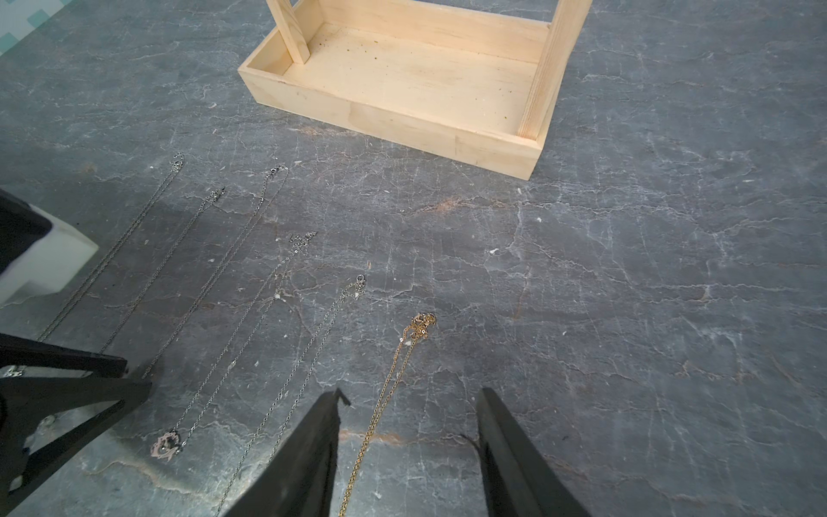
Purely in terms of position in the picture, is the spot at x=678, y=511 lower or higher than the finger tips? Lower.
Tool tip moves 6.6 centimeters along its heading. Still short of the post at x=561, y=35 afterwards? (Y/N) Y.
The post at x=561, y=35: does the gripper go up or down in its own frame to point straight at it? Up.
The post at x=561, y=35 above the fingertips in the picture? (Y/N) Y.
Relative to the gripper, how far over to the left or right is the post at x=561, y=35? 93 millimeters right.
